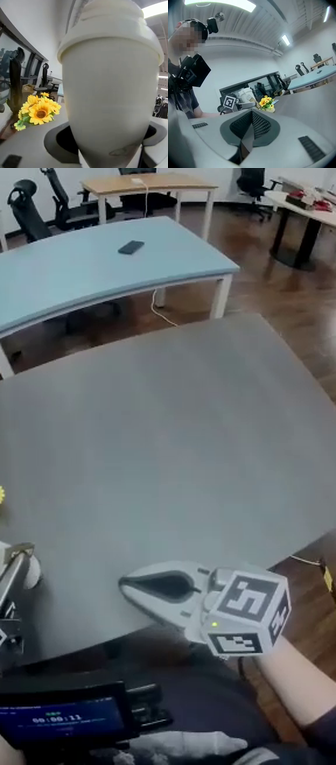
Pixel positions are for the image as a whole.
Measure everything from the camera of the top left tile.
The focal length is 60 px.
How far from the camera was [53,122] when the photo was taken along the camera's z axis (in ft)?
1.174

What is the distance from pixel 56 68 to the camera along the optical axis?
356.3cm

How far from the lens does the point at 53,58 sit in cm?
341.6

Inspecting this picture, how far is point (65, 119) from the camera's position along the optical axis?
1.380 feet

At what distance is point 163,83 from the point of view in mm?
2094

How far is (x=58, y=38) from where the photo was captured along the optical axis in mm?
2699
